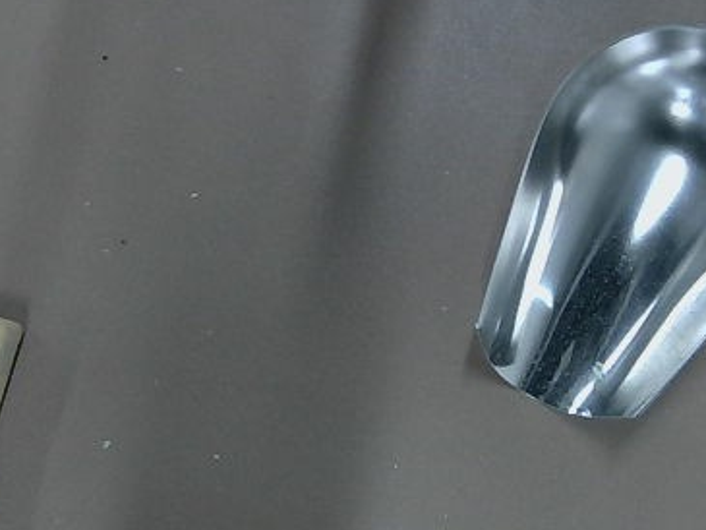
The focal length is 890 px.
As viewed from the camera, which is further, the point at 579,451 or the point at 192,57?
the point at 192,57

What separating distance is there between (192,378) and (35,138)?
0.384ft

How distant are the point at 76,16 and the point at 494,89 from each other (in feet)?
0.572

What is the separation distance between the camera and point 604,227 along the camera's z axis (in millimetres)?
324

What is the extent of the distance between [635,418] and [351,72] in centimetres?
17.9

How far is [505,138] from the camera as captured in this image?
360mm

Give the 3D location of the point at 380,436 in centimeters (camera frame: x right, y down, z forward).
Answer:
(1.1, 6.7, 35.1)

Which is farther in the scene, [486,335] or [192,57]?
[192,57]

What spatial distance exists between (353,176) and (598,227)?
0.328 ft

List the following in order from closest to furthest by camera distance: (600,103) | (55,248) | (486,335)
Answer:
(600,103)
(486,335)
(55,248)

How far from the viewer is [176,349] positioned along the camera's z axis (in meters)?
0.359

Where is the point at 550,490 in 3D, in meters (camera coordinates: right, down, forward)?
(0.077, 0.088, 0.345)

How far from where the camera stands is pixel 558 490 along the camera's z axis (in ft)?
1.130

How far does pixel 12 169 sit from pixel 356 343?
0.156m

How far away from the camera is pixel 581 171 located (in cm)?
32.4

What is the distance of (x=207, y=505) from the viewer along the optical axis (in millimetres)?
353

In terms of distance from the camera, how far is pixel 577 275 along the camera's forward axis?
327 millimetres

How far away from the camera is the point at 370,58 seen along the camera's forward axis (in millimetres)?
366

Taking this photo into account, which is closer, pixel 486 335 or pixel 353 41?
pixel 486 335

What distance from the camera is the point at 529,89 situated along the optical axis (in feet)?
1.185

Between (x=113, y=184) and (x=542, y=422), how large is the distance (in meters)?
0.196

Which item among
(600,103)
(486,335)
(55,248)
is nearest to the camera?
(600,103)

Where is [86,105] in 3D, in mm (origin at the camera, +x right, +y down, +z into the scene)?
(-108, -65, 371)
